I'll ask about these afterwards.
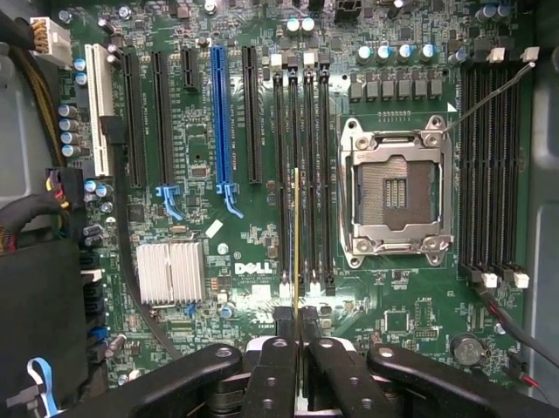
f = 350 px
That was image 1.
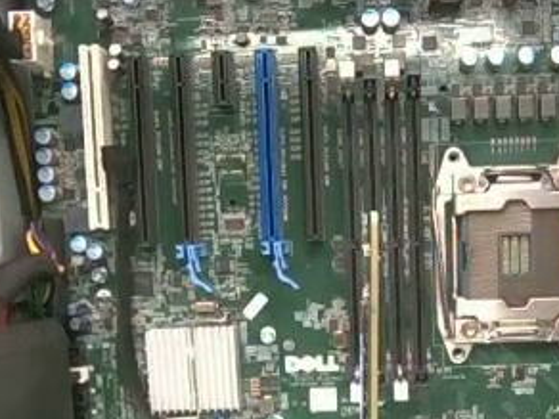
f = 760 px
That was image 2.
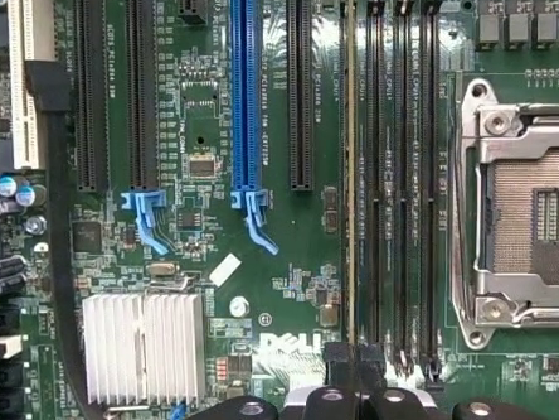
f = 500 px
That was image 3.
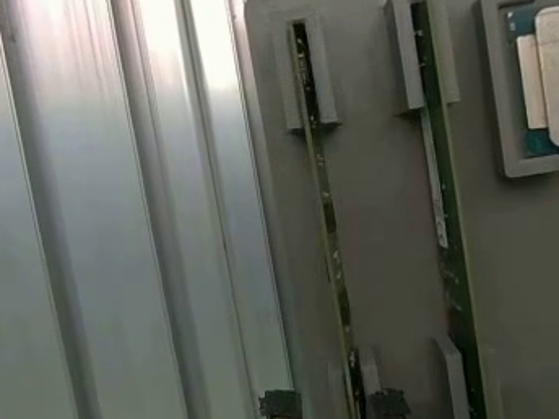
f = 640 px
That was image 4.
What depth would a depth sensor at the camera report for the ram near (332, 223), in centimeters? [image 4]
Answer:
20.7
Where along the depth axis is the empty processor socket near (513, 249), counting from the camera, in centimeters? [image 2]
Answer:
35.5
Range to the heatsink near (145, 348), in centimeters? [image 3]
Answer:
19.6
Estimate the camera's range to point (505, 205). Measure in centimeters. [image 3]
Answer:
17.9
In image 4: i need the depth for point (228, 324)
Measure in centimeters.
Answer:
22.9
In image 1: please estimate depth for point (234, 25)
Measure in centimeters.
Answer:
23.0
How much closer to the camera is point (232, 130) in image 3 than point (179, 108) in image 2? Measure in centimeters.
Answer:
17.8
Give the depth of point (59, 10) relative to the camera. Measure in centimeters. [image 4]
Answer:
22.5
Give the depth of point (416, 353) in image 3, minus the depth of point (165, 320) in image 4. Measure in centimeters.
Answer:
-4.3
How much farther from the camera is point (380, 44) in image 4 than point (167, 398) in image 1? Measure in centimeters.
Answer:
12.4
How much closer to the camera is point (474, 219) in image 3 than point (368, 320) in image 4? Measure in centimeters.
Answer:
3.0
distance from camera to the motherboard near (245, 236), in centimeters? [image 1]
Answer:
24.4
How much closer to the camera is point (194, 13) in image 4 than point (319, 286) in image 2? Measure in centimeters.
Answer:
14.6
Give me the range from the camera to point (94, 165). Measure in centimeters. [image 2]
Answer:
36.7
